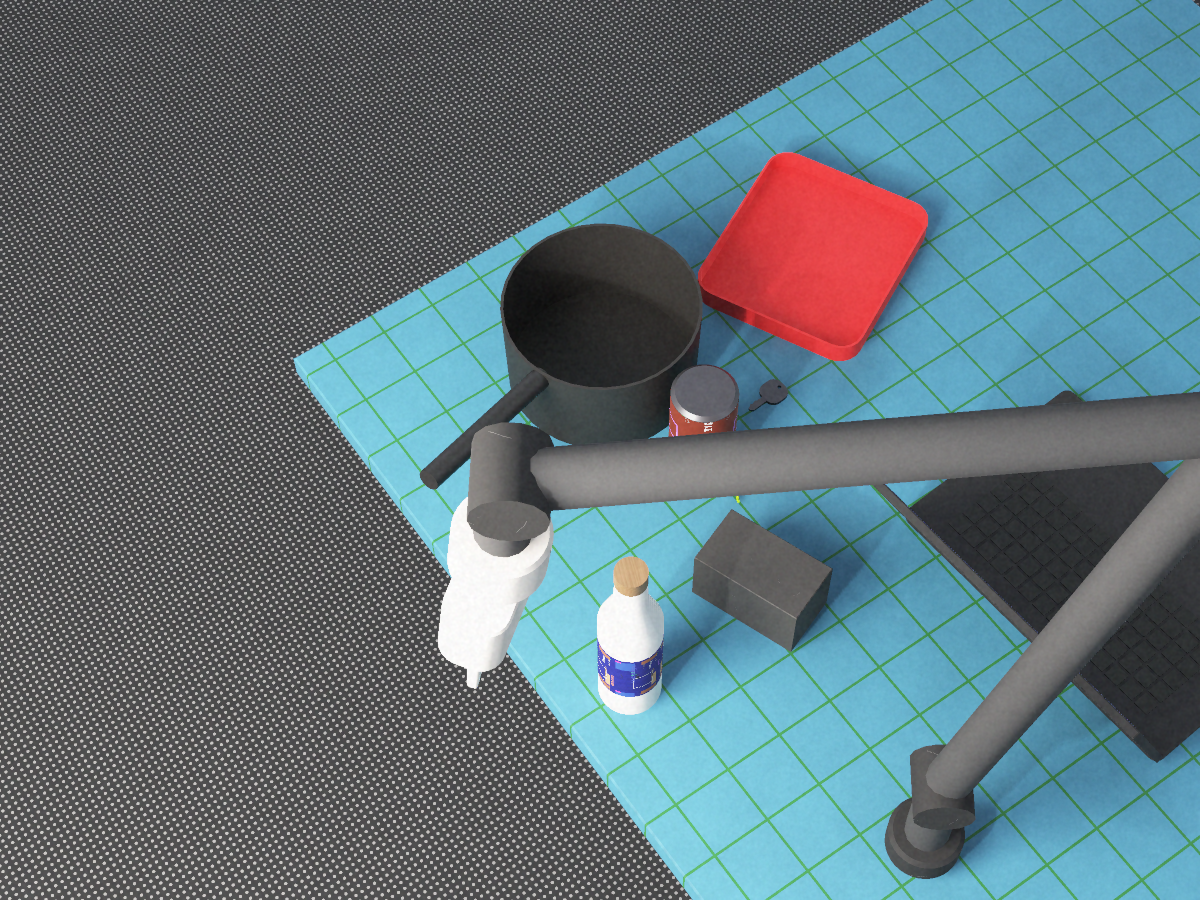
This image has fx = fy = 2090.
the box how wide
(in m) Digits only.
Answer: 0.09
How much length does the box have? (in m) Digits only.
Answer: 0.12
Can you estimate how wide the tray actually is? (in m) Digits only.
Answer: 0.19
